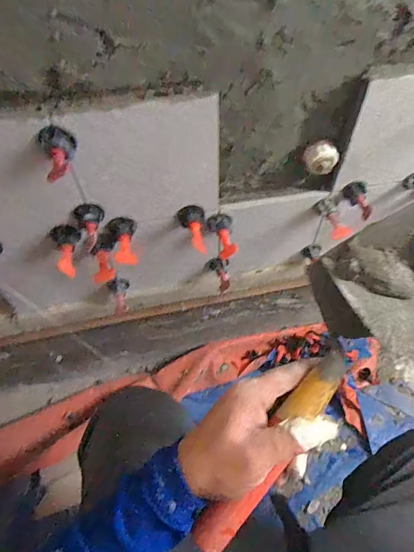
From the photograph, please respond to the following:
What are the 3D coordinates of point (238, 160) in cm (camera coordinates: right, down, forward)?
(3.7, -13.2, 43.4)

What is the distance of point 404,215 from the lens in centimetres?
29.3

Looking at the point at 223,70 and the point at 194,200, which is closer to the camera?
the point at 223,70

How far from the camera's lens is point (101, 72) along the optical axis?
327mm

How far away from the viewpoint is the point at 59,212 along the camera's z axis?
0.463 m

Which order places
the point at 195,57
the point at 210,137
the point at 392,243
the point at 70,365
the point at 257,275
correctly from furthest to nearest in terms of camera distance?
1. the point at 70,365
2. the point at 257,275
3. the point at 210,137
4. the point at 195,57
5. the point at 392,243

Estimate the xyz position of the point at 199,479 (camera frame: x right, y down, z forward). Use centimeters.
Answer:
(-0.5, 15.1, 27.7)

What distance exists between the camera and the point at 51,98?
0.333 m

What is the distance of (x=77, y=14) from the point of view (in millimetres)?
296

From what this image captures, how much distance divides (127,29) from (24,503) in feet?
2.753

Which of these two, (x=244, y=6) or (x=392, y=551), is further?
(x=392, y=551)

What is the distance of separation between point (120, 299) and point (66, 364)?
424mm

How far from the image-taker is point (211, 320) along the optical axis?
0.803m

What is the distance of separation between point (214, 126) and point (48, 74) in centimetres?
14.9

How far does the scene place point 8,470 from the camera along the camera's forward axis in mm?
774

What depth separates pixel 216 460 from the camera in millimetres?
274

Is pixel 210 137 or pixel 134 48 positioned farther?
pixel 210 137

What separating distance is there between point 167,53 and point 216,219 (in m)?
0.199

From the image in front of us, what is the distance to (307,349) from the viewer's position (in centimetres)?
88.9

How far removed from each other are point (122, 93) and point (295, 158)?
211mm

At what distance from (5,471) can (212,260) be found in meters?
0.618

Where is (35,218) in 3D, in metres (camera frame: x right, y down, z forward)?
(-0.195, -0.066, 0.450)

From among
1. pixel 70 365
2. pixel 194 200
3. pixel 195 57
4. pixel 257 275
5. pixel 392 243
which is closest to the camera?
pixel 392 243
